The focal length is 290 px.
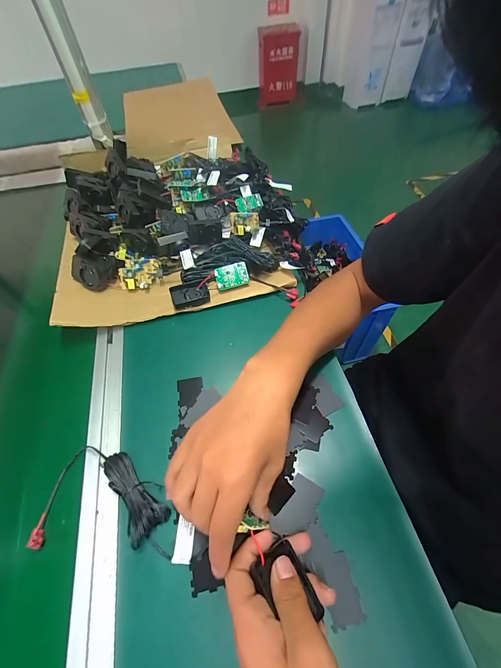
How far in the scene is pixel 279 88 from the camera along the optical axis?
7.416 feet

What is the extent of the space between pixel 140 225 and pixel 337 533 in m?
0.540

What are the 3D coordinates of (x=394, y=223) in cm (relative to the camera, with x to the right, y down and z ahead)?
(16.9, -13.0, 34.5)

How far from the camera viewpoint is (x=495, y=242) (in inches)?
9.17

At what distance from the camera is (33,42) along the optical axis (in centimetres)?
79.3

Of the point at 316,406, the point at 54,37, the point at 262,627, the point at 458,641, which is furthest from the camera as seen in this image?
the point at 54,37

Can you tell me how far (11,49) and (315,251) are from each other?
1.195 m

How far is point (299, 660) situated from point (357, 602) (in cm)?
10.9

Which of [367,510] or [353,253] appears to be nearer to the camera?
[367,510]

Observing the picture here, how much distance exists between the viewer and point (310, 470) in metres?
0.333

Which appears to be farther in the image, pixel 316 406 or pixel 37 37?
pixel 37 37

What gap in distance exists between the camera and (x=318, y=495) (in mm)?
318

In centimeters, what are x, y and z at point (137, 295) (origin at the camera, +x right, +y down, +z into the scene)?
(-18.9, -6.5, 48.9)

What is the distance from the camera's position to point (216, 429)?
0.848ft

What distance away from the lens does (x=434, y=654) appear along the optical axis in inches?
9.53

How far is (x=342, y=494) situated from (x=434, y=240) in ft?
0.910

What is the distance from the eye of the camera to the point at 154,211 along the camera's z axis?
0.539m

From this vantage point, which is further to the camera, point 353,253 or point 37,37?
point 353,253

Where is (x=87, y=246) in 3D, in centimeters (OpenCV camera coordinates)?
(-25.9, -13.9, 46.6)

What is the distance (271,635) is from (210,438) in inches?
5.43

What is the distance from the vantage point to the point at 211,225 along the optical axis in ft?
1.649

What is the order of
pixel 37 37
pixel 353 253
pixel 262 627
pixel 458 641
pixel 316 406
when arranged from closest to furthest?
pixel 262 627, pixel 458 641, pixel 316 406, pixel 37 37, pixel 353 253

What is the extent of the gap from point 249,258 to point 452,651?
483 mm
